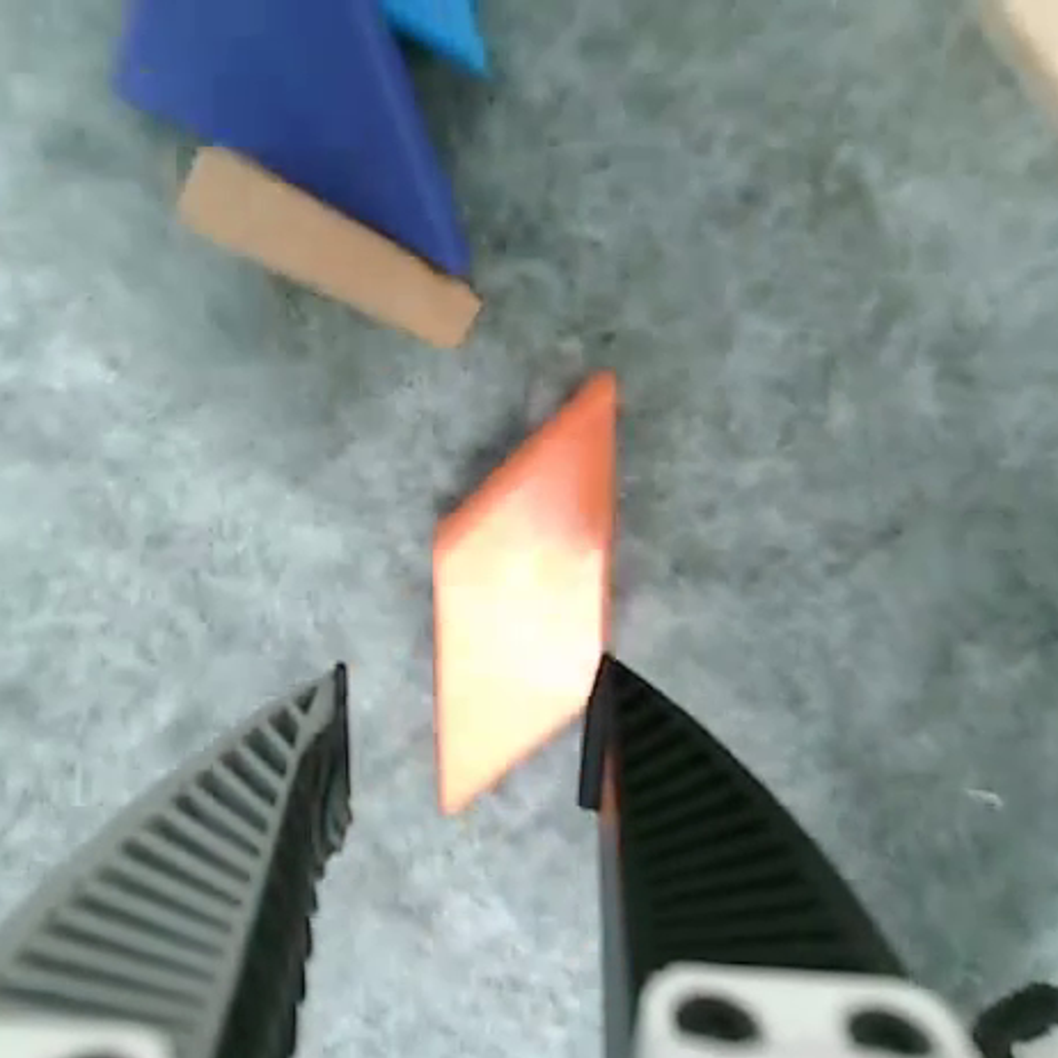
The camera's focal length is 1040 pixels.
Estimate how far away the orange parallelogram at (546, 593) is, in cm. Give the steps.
Actual size ≈ 2.6 cm
Opposite edges: (433, 593), (612, 593)
Apparent size = 612 − 433 = 179 px
Distance = focal length × actual size ÷ apparent size = 1040 × 2.6 ÷ 179 = 15.1 cm
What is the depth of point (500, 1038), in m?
0.197
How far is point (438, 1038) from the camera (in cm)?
19.7
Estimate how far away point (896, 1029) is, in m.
0.074
